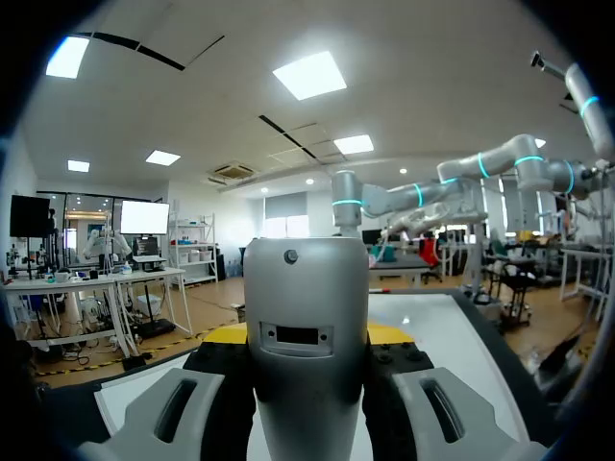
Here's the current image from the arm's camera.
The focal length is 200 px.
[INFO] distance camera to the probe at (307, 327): 7.1 centimeters
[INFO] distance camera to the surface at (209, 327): 206.2 centimeters
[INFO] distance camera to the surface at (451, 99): 164.2 centimeters
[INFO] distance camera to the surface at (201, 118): 206.0 centimeters
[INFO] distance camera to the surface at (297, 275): 7.3 centimeters
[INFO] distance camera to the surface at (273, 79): 161.1 centimeters
